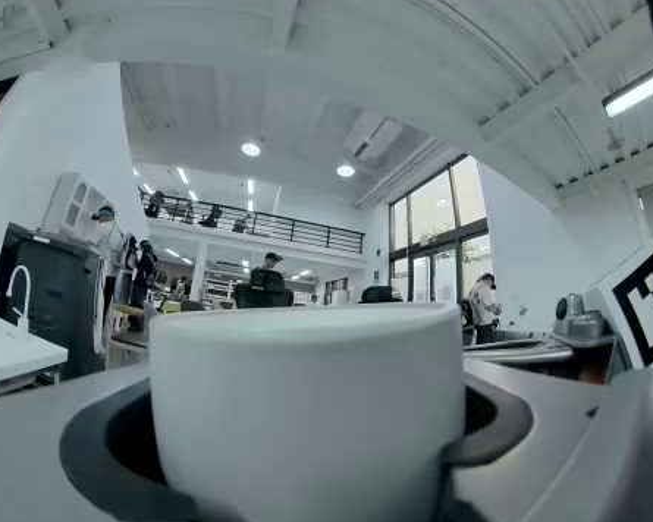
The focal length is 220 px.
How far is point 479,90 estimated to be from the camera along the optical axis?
1292 mm

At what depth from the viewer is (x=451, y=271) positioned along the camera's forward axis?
442.6cm

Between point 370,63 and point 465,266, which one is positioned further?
point 465,266

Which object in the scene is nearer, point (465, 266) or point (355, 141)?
point (465, 266)

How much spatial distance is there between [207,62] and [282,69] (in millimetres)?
513

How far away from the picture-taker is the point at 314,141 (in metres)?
5.915

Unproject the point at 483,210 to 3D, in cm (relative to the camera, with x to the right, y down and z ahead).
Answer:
(304.1, -93.7, 375.8)

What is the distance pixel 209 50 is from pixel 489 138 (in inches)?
89.55

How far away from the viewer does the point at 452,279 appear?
4.365 meters

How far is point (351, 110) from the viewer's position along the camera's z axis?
4.851m

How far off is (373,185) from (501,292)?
4.804 metres

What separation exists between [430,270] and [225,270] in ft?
18.912

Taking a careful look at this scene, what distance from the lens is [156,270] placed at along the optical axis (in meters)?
3.301

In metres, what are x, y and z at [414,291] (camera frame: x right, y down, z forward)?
(2.214, 0.768, 5.412)

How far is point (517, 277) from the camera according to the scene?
8.971 feet

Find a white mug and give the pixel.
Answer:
(308,427)

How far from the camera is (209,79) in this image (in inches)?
158.35

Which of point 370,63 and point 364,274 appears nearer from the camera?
point 370,63
